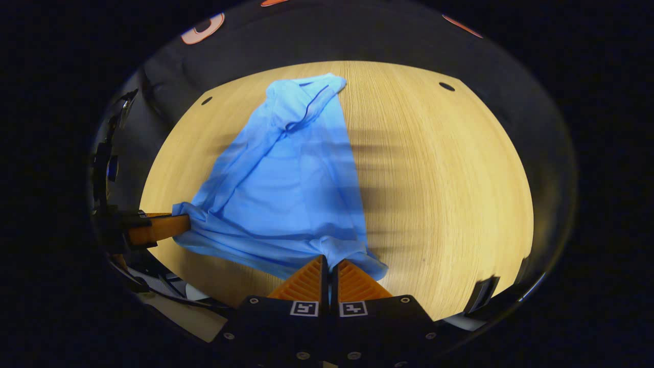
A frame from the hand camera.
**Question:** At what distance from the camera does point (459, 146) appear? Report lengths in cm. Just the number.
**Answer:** 20.7

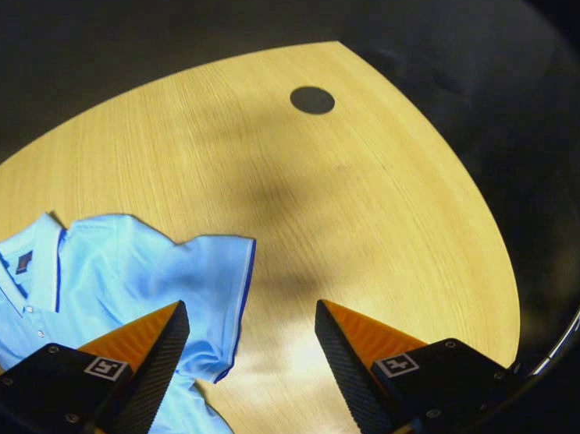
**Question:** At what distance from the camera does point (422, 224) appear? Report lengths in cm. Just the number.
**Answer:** 21.4

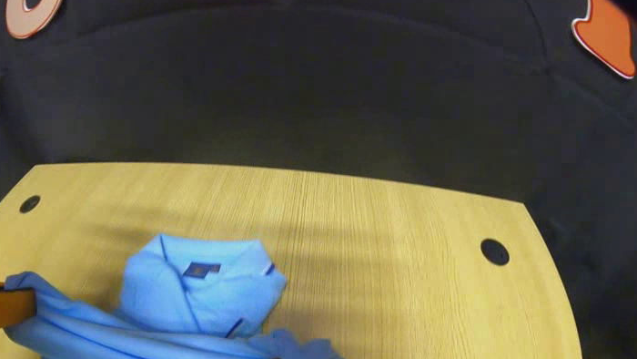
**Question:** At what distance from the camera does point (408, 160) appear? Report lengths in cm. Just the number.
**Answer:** 45.0

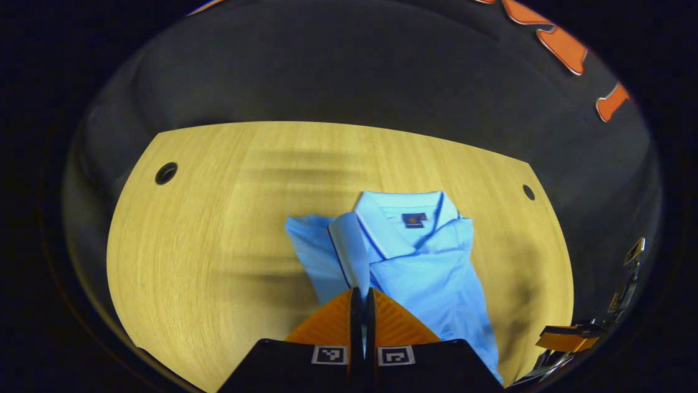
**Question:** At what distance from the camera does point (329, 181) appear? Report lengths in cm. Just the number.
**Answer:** 30.3

